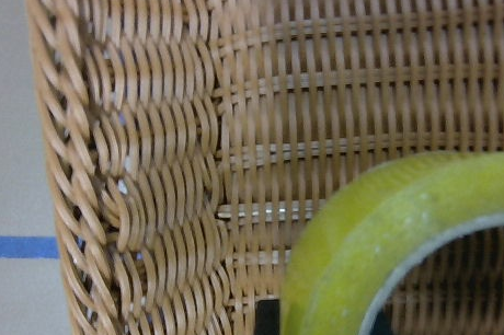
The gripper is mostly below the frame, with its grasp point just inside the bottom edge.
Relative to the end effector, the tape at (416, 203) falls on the right.
